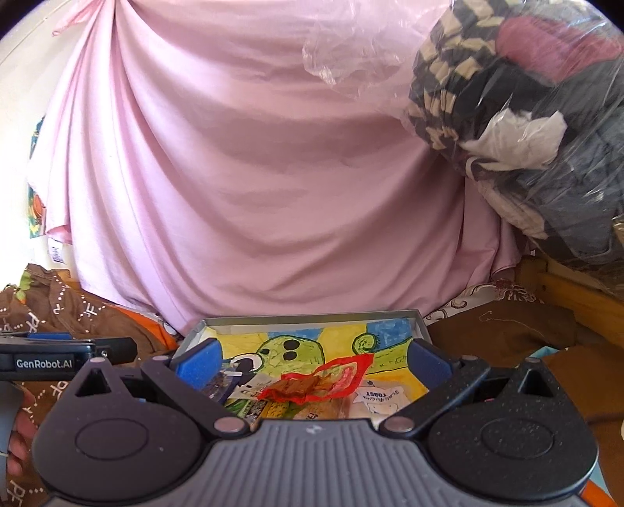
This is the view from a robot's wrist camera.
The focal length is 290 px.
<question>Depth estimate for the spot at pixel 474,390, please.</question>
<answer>Its depth is about 7.0 centimeters.</answer>
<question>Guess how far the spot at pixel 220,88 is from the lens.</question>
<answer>Somewhere near 41.6 centimeters.</answer>
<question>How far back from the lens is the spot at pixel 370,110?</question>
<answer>Its depth is about 40.9 centimeters.</answer>
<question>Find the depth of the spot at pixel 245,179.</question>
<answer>44.9 centimeters from the camera.</answer>
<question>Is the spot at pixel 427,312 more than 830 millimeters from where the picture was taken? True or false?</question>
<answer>False.</answer>
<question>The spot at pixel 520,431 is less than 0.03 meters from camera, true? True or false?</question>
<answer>False.</answer>
